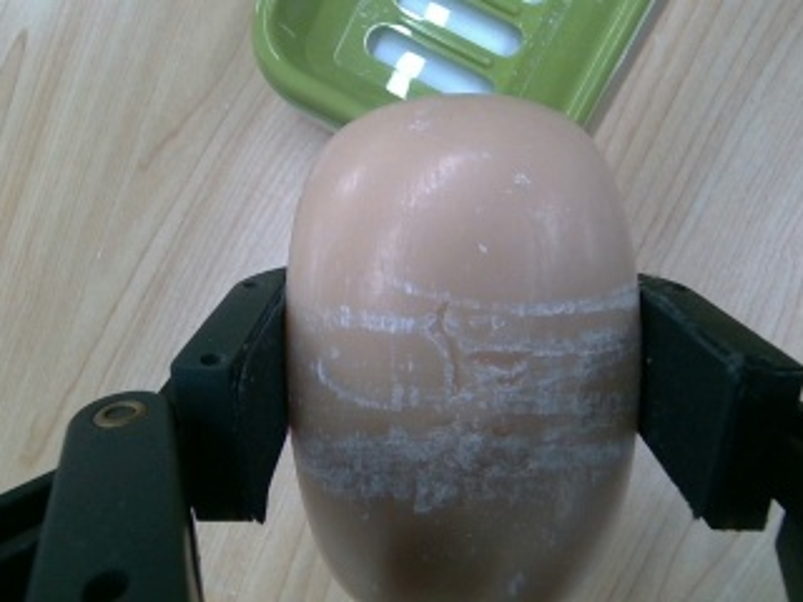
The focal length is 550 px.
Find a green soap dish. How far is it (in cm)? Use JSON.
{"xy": [355, 56], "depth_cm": 16.3}
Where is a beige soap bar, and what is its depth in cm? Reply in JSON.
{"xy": [462, 284], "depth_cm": 6.7}
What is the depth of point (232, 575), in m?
0.193
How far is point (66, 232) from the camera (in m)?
0.189
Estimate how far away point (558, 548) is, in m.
0.074
